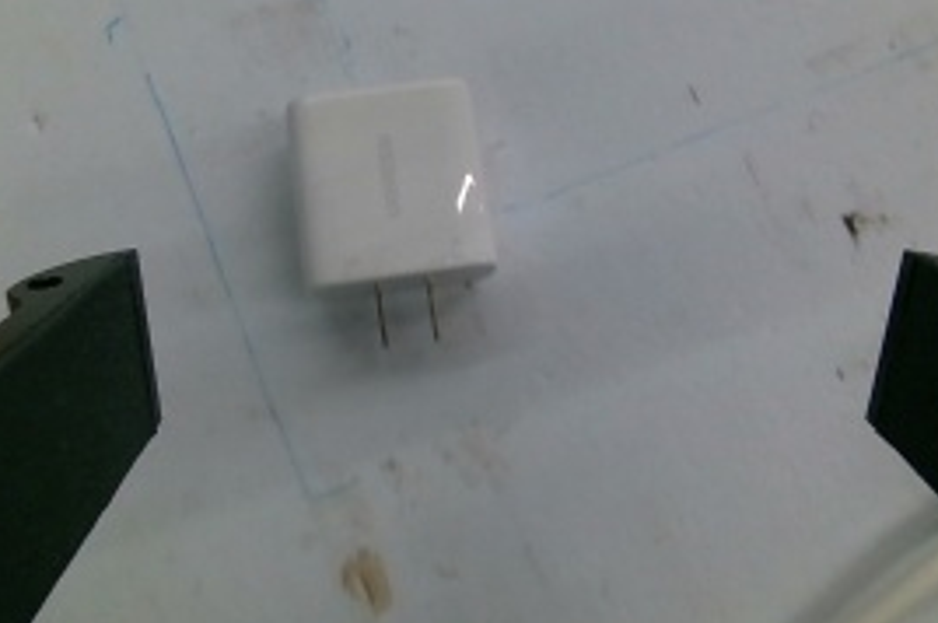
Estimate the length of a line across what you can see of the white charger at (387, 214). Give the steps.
True span ≈ 4.5 cm
Edges: (298, 227), (485, 201)
Span in the image = sqrt((485 - 298)^2 + (227 - 201)^2) = 189 px
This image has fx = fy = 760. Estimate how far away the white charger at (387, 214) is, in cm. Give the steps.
Depth = focal length * true span / span in the image = 760 * 4.5 / 189 = 18.1 cm
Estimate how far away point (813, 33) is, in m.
0.226
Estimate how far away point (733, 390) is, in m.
0.203
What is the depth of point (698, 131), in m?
0.218
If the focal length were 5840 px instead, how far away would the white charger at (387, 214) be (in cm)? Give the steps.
Depth = focal length * true span / span in the image = 5840 * 4.5 / 189 = 139.0 cm
